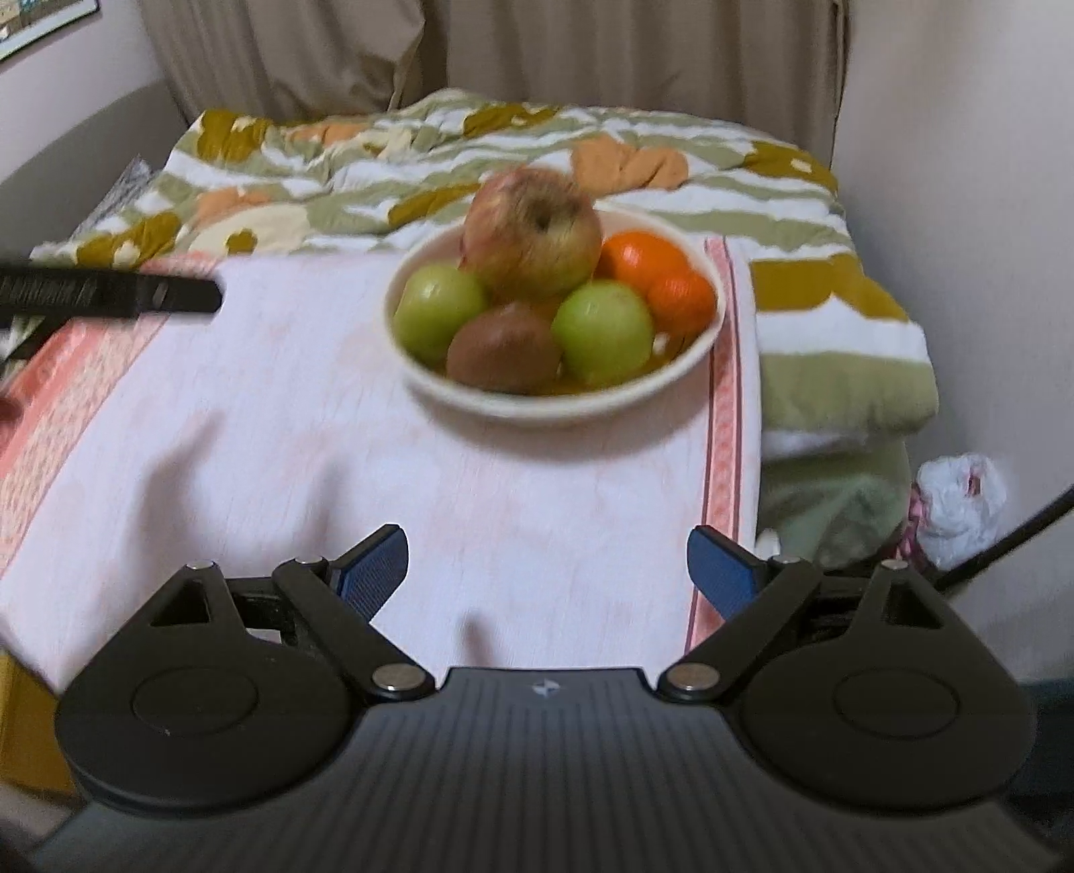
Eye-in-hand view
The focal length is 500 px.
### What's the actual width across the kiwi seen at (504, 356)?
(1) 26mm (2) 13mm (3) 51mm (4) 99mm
(3)

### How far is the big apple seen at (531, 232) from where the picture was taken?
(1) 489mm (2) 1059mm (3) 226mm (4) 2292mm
(3)

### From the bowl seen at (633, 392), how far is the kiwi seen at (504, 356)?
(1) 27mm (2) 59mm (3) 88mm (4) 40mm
(2)

